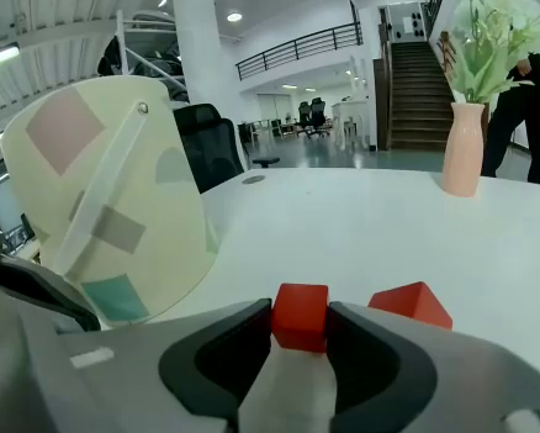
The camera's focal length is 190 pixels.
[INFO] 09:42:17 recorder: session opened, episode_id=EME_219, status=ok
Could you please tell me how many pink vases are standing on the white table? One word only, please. One
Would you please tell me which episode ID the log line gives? The episode ID is EME_219.
Which one is more distant from the lens: the spot at pixel column 460, row 170 or the spot at column 302, row 310? the spot at pixel column 460, row 170
Which of the spot at pixel column 280, row 174 and the spot at pixel column 274, row 196 is the camera farther from? the spot at pixel column 280, row 174
The spot at pixel column 178, row 215 — depth? 15.9 centimeters
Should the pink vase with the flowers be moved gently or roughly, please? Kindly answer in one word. Gently
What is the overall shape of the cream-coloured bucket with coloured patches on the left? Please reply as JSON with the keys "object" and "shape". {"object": "bucket", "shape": "cylindrical"}
